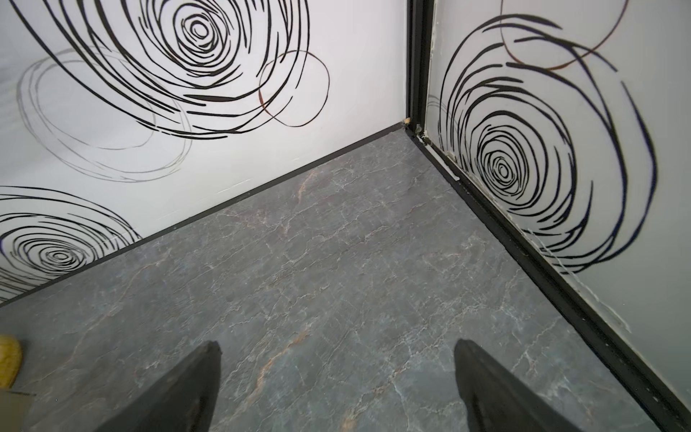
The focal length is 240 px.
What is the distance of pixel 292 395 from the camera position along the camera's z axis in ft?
0.902

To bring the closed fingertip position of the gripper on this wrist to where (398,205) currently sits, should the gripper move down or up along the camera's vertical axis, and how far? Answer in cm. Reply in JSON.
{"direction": "up", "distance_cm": 6.6}

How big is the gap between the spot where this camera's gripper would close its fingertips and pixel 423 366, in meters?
0.215

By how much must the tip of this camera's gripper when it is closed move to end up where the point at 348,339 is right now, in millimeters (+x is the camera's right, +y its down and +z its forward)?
(11, 90, 198)

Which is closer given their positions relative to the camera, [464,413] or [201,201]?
[464,413]

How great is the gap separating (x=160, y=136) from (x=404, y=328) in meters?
0.457

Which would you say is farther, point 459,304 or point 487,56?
point 487,56

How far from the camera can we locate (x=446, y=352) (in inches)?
10.38

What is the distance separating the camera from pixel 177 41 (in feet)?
1.058

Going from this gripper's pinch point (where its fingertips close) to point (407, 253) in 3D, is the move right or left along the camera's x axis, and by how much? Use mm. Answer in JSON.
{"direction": "right", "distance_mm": 95}

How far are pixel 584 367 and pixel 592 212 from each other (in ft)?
0.473

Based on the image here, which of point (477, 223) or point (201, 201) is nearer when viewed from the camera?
point (477, 223)

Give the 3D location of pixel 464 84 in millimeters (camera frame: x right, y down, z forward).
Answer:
(189, -183, 361)

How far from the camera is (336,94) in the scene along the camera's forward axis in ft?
1.421

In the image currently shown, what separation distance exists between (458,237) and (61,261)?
29.46 inches

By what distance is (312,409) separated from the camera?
26.4 cm

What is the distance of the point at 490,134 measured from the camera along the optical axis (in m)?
0.349

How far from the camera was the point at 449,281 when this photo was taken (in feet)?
0.993

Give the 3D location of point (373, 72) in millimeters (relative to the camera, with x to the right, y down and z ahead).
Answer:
(62, -235, 426)

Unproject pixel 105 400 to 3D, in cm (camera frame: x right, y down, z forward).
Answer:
(-31.1, 23.1, 32.2)

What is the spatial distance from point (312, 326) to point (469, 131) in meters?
0.366

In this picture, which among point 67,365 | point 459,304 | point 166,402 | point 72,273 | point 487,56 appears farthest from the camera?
point 72,273

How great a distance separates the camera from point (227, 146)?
438 mm

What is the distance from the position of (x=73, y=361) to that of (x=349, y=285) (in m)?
0.435

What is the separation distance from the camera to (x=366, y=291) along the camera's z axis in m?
0.321

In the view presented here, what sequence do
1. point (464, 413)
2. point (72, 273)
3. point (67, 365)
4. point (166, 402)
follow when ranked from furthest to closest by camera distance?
point (72, 273)
point (67, 365)
point (464, 413)
point (166, 402)

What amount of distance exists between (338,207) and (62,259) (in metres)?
0.574
